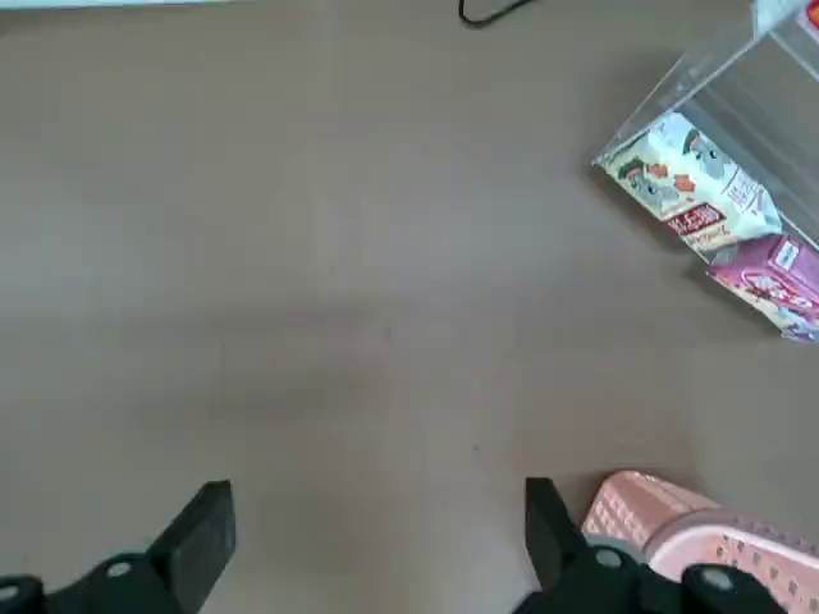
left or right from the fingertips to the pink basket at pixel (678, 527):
right
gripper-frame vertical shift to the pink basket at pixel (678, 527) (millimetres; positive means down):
175
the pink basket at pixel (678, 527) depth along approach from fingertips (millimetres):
270
